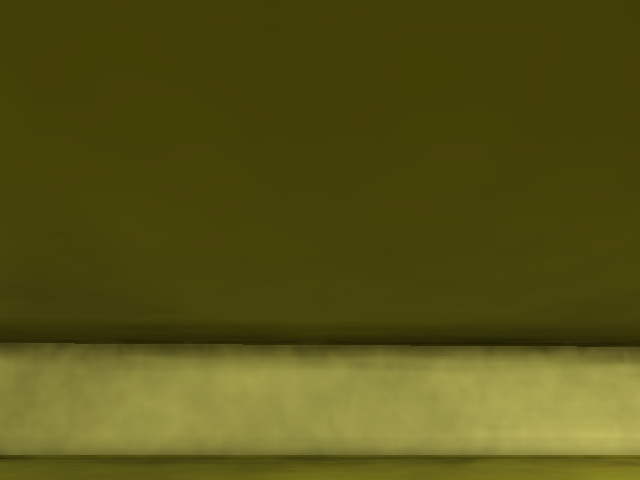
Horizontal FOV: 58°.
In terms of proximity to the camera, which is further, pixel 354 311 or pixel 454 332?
pixel 454 332

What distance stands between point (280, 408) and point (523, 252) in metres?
0.76

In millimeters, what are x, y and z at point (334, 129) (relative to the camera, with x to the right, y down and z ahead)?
(4, -34, 178)

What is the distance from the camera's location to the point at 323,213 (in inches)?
10.42

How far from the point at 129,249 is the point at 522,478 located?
26.68 inches

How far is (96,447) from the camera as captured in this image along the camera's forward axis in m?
0.98

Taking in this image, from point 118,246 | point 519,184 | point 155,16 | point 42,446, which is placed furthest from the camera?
point 42,446

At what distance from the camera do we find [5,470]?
84.4 centimetres

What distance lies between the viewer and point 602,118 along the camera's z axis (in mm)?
170

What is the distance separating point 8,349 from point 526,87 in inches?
42.69

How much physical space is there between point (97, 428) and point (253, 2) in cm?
102.0

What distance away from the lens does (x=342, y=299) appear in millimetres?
530

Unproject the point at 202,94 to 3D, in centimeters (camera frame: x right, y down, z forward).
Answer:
(-3.2, -4.0, 15.7)

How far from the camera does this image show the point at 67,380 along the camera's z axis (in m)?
1.01

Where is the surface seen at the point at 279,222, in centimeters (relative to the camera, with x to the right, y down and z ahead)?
(-2.0, -0.9, 28.0)

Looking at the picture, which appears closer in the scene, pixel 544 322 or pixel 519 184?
pixel 519 184

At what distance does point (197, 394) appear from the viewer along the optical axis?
1.01 m

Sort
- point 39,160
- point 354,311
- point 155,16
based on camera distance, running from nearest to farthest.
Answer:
point 155,16 < point 39,160 < point 354,311

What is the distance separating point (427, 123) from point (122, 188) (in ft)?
0.42

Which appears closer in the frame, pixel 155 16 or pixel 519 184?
pixel 155 16

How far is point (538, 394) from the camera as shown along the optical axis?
3.393 ft

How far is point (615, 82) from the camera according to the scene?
0.491ft

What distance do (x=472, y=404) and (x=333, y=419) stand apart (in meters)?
0.25
